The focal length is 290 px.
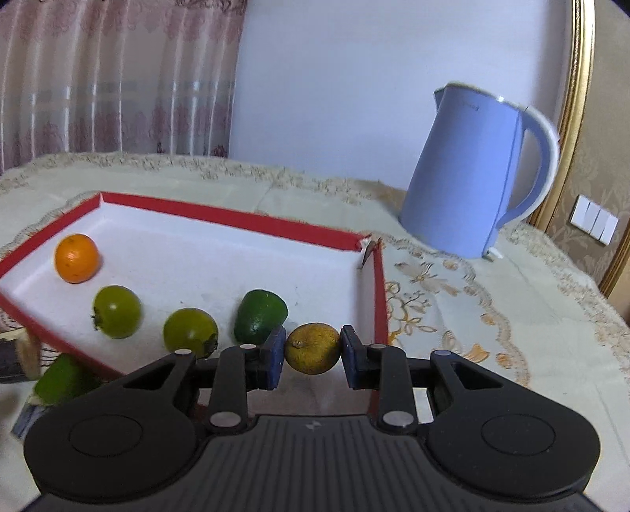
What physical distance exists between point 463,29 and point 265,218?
0.921m

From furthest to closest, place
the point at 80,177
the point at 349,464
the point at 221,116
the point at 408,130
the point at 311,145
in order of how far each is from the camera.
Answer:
1. the point at 221,116
2. the point at 311,145
3. the point at 408,130
4. the point at 80,177
5. the point at 349,464

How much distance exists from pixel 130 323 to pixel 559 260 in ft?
2.295

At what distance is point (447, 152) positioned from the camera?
13.13 inches

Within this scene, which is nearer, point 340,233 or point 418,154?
point 340,233

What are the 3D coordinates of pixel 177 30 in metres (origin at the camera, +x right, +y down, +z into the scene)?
(-0.498, -0.854, 0.750)

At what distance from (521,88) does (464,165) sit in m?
0.663

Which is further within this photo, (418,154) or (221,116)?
(221,116)

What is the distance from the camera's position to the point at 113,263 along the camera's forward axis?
22.5 centimetres

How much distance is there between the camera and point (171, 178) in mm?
421

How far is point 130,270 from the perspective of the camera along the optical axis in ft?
0.727

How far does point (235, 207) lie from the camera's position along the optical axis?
1.197 feet

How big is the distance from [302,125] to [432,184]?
2.668ft

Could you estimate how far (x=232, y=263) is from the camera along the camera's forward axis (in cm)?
25.7

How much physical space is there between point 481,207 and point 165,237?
0.378 metres

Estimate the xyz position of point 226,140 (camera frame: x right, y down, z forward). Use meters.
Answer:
(-0.382, -0.544, 1.206)

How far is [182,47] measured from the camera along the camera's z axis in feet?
2.690

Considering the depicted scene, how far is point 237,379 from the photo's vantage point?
7.4cm

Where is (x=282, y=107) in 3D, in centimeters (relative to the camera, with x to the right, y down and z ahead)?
(-11.6, -60.1, 103.3)

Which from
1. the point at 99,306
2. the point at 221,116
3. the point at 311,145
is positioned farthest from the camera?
the point at 221,116

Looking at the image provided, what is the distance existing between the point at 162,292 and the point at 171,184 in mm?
256

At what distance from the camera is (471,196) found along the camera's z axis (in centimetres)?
33.3

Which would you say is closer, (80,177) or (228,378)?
(228,378)
